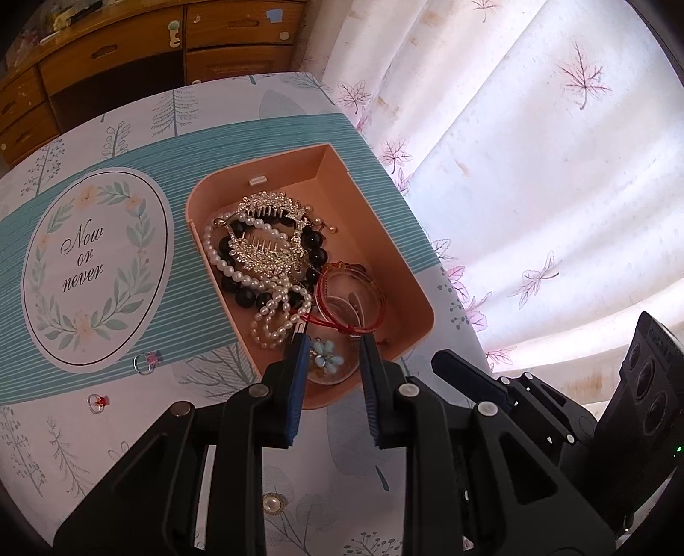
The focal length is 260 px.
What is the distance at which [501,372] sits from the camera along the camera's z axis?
12.49 inches

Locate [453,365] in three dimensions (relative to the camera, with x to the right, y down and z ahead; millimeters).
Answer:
(70, 58, 137)

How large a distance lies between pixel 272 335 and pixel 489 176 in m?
0.30

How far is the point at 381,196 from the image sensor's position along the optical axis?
0.901 feet

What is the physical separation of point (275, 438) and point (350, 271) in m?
0.16

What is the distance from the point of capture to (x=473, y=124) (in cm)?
24.6

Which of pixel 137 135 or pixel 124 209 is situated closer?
pixel 124 209

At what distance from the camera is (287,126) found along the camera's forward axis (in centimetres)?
27.7

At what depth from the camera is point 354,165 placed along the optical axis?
28.1 centimetres

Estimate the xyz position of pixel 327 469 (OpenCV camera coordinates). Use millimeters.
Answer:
(-6, 158, 162)

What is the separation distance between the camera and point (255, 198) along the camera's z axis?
0.671 feet

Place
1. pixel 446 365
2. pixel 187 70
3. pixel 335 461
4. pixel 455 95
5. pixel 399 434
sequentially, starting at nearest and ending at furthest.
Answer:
pixel 399 434, pixel 446 365, pixel 335 461, pixel 455 95, pixel 187 70

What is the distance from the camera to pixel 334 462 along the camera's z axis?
0.544ft

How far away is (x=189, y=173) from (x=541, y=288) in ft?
1.33

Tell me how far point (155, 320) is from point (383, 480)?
229 mm

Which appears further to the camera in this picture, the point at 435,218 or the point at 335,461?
the point at 435,218

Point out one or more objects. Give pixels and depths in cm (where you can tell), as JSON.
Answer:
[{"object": "white curtain", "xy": [534, 171], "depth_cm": 22.1}, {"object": "blue flower clip", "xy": [326, 357], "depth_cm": 17.4}, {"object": "pink tray", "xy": [376, 222], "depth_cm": 20.2}, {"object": "pearl button", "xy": [271, 502]}, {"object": "gold comb", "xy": [266, 239], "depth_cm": 19.9}]

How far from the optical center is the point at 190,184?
21.5cm
